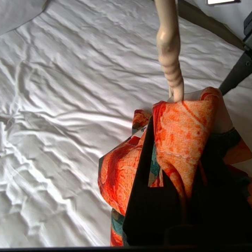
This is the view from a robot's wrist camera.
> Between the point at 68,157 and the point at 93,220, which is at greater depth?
point at 68,157
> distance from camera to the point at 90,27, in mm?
770
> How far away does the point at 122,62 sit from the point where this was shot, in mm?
674
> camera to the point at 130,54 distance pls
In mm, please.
683
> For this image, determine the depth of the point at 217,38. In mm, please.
686
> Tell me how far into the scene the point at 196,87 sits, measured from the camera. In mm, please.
600
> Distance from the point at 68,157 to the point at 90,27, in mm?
459
